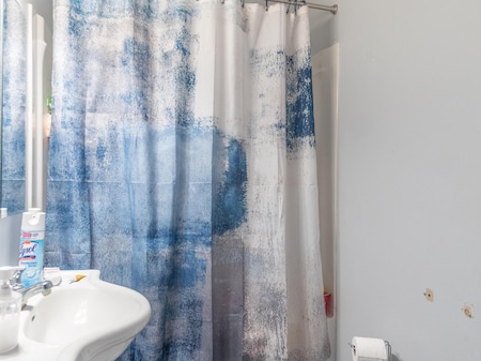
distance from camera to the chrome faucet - 0.97m
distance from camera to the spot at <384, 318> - 1.35m
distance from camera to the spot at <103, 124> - 1.44m
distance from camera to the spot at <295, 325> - 1.63m
